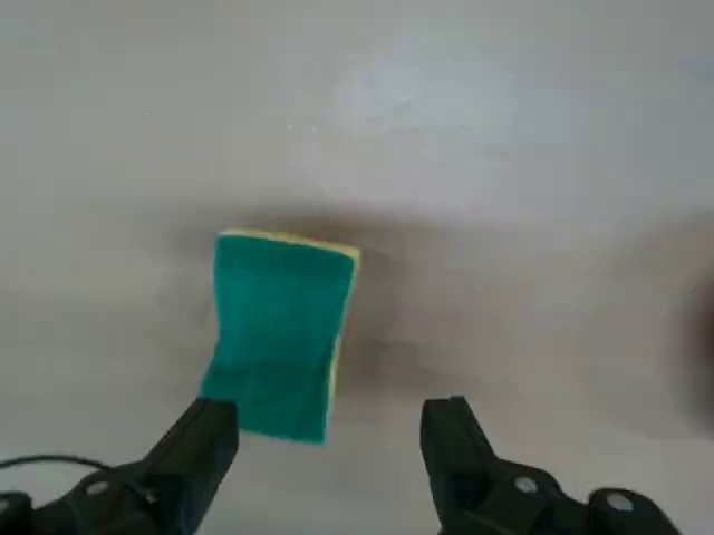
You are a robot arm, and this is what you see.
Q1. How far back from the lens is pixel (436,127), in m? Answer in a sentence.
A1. That's 0.219 metres.

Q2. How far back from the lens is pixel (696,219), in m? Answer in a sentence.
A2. That's 0.225 metres.

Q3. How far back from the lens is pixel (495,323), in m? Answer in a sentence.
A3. That's 0.241 metres.

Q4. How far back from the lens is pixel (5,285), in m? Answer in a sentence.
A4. That's 0.244 metres.

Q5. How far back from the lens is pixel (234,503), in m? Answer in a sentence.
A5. That's 0.272 metres.

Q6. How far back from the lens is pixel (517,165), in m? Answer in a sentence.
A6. That's 0.222 metres.

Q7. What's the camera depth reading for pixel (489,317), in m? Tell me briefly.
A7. Estimated at 0.240 metres.

